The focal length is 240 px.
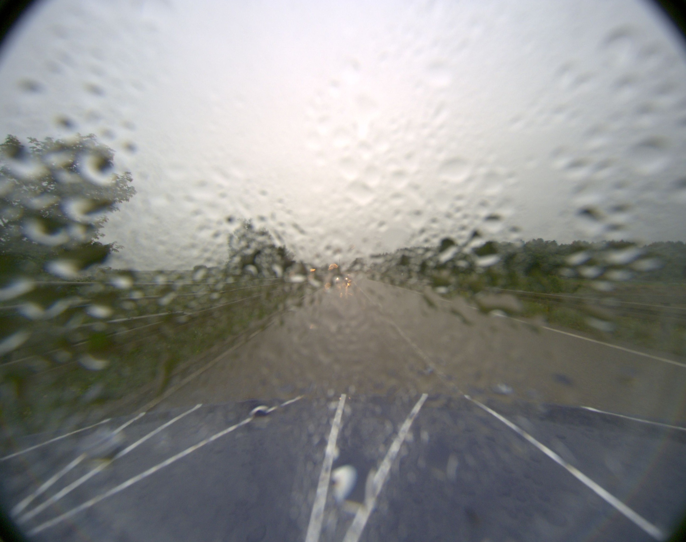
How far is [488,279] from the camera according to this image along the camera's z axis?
20150mm

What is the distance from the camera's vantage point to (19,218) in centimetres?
718

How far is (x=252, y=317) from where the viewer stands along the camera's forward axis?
853 cm

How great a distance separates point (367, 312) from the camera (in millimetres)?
9786

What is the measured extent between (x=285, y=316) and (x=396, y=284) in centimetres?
1865

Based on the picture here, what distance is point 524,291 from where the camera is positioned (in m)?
17.4

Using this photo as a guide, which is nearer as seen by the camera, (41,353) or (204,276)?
(41,353)

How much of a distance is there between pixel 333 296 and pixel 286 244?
21.3m

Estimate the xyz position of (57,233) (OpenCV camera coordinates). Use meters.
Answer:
(-9.81, -1.37, 8.24)

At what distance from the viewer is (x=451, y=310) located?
9.70 m

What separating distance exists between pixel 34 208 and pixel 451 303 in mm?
16234

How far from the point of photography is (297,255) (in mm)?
36698

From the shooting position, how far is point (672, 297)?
242 feet

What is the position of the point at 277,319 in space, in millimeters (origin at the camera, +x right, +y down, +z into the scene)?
(-2504, 1703, 9055)

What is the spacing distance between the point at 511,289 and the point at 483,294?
10694mm

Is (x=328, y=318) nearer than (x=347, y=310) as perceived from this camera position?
Yes

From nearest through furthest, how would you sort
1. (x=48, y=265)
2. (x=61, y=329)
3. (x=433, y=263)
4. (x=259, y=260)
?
(x=61, y=329) < (x=48, y=265) < (x=259, y=260) < (x=433, y=263)

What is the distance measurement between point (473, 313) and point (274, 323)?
719 cm

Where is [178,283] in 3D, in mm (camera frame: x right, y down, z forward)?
(-7022, 425, 10200)

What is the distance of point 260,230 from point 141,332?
72.3ft

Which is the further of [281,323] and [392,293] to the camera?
[392,293]

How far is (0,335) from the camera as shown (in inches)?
182

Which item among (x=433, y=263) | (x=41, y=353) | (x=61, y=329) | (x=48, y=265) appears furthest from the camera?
(x=433, y=263)
